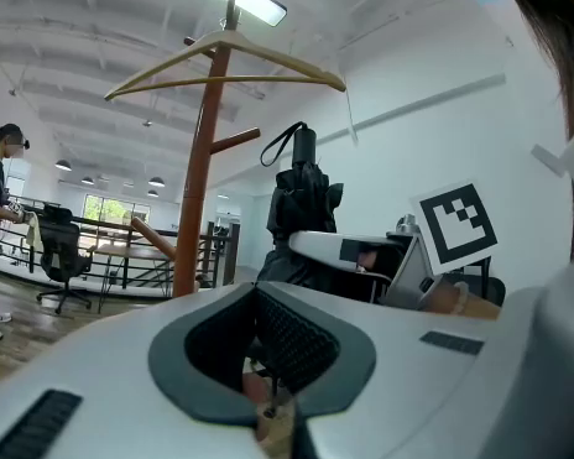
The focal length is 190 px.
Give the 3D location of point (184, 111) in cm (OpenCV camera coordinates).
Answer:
(-200.9, -235.5, 290.8)

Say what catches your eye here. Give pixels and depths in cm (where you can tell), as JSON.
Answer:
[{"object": "pole", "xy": [205, 165]}, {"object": "umbrella", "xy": [304, 196], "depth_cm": 20.7}]

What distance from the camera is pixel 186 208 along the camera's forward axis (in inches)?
9.40

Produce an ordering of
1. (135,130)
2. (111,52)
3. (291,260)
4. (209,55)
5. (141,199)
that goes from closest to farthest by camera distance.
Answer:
1. (291,260)
2. (209,55)
3. (111,52)
4. (135,130)
5. (141,199)

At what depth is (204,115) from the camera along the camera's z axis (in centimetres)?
24.5

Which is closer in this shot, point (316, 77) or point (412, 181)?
point (316, 77)

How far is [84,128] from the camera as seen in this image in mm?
2300

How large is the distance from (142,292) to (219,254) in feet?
4.518

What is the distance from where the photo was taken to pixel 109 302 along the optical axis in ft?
5.734

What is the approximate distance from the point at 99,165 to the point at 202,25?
181.08 inches

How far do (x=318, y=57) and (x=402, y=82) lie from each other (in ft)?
4.048

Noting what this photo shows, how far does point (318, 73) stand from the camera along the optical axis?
252 mm

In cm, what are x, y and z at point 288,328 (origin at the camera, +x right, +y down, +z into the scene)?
(0.2, 4.7, 8.6)

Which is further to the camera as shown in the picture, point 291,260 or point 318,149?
point 318,149

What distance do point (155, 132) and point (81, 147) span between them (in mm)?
2136

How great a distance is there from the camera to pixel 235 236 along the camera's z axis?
306.1 centimetres

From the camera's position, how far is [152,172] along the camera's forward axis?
402.7 centimetres

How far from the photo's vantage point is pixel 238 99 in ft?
9.261
